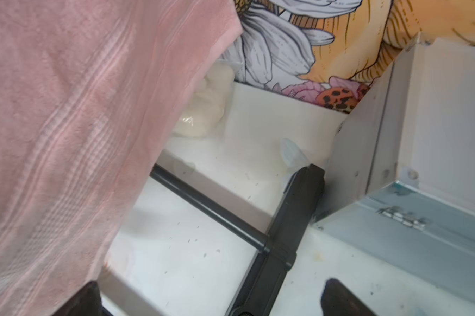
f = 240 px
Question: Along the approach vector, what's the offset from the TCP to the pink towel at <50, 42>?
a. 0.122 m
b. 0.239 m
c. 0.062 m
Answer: c

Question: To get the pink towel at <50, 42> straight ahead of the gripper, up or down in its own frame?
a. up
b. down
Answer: a

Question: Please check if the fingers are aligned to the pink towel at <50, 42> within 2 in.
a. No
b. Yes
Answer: a

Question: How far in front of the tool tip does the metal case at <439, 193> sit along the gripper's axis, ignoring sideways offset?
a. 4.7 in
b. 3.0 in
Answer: b

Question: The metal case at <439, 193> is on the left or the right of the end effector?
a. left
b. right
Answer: b

